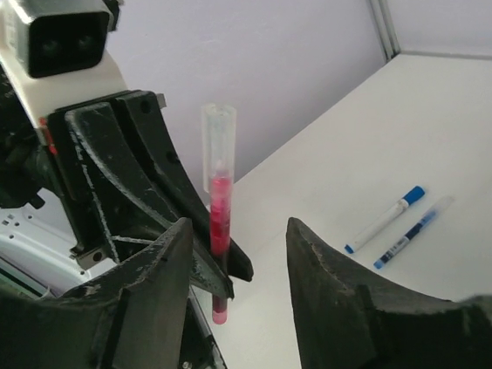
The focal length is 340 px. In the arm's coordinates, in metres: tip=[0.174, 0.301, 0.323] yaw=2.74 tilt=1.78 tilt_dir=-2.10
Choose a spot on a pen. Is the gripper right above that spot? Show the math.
Pen: pixel (220, 210)
Spot straight below the gripper: below the picture
Offset right in the picture ≈ -0.008 m
Offset up in the picture ≈ 0.009 m
Picture right, in the arm's axes = (cos(yaw), sin(yaw)) = (cos(2.74), sin(2.74)) = (-0.920, 0.391)
Picture up, in the arm's axes = (-sin(yaw), cos(yaw)) = (-0.391, -0.920)
Move = offset right × picture right + offset up × picture up = -0.008 × (-0.920, 0.391) + 0.009 × (-0.391, -0.920) = (0.004, -0.011) m
Target = tip + move = (0.174, 0.301) + (0.004, -0.011) = (0.178, 0.290) m
Length of the move = √(0.004² + (-0.011)²) = 0.012 m
Lined up (within 0.02 m)? 0.012 < 0.02, so yes
